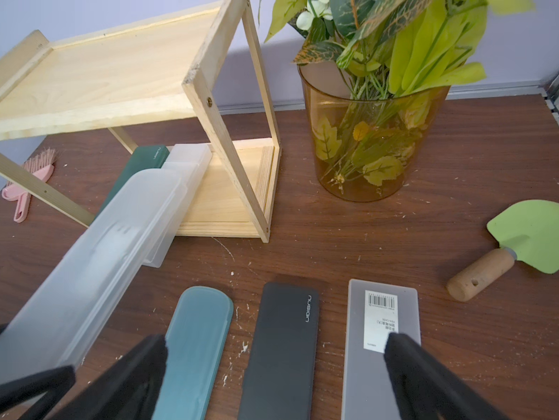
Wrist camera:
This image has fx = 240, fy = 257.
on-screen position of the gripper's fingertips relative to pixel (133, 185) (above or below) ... below
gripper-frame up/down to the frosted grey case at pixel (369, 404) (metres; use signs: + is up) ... -0.159
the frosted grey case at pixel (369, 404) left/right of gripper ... right
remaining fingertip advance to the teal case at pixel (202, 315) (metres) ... 0.156
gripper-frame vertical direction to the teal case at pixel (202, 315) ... down
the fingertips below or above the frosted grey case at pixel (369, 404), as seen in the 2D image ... above
